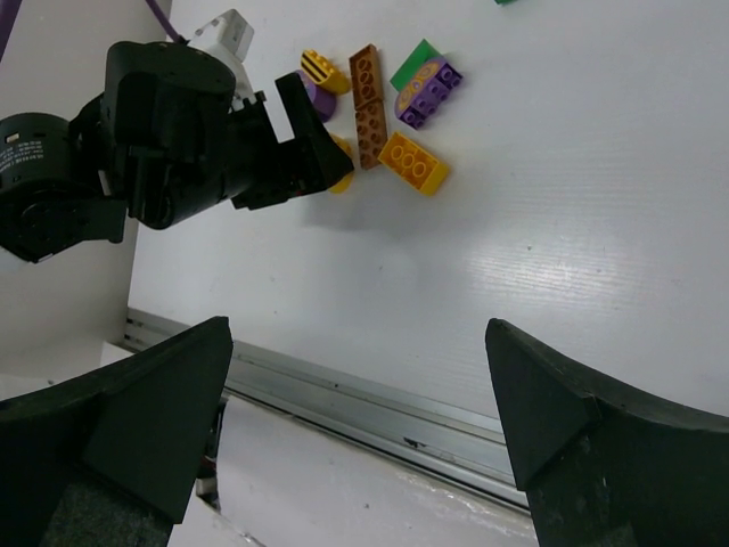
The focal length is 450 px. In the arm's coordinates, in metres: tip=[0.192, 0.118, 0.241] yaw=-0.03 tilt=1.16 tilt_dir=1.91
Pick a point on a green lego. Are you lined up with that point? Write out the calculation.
Green lego: pixel (424, 51)
Spot straight below the gripper: (569, 333)
Offset right in the picture ≈ -0.096 m
Offset up in the picture ≈ 0.245 m
Picture right, in the arm's axes = (cos(yaw), sin(yaw)) = (cos(-0.03), sin(-0.03)) = (1.000, -0.030)
Picture up, in the arm's axes = (-sin(yaw), cos(yaw)) = (0.030, 1.000)
Move = offset right * picture right + offset up * picture up = -0.096 * (1.000, -0.030) + 0.245 * (0.030, 1.000) = (-0.089, 0.248) m
Target = tip + move = (0.192, 0.118) + (-0.089, 0.248) = (0.103, 0.366) m
Distance to move = sqrt((-0.089)^2 + 0.248^2) = 0.263 m
Lined up (within 0.02 m)? 0.263 >= 0.02, so no
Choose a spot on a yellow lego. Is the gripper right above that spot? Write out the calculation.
Yellow lego: pixel (418, 168)
Spot straight below the gripper: (569, 333)
Offset right in the picture ≈ -0.113 m
Offset up in the picture ≈ 0.146 m
Picture right, in the arm's axes = (cos(yaw), sin(yaw)) = (cos(-0.03), sin(-0.03)) = (1.000, -0.030)
Picture up, in the arm's axes = (-sin(yaw), cos(yaw)) = (0.030, 1.000)
Move = offset right * picture right + offset up * picture up = -0.113 * (1.000, -0.030) + 0.146 * (0.030, 1.000) = (-0.109, 0.149) m
Target = tip + move = (0.192, 0.118) + (-0.109, 0.149) = (0.083, 0.267) m
Distance to move = sqrt((-0.109)^2 + 0.149^2) = 0.185 m
Lined up (within 0.02 m)? 0.185 >= 0.02, so no
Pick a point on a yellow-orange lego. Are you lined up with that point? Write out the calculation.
Yellow-orange lego: pixel (347, 177)
Spot straight below the gripper: (569, 333)
Offset right in the picture ≈ -0.207 m
Offset up in the picture ≈ 0.162 m
Picture right, in the arm's axes = (cos(yaw), sin(yaw)) = (cos(-0.03), sin(-0.03)) = (1.000, -0.030)
Picture up, in the arm's axes = (-sin(yaw), cos(yaw)) = (0.030, 1.000)
Move = offset right * picture right + offset up * picture up = -0.207 * (1.000, -0.030) + 0.162 * (0.030, 1.000) = (-0.202, 0.168) m
Target = tip + move = (0.192, 0.118) + (-0.202, 0.168) = (-0.010, 0.286) m
Distance to move = sqrt((-0.202)^2 + 0.168^2) = 0.263 m
Lined up (within 0.02 m)? 0.263 >= 0.02, so no
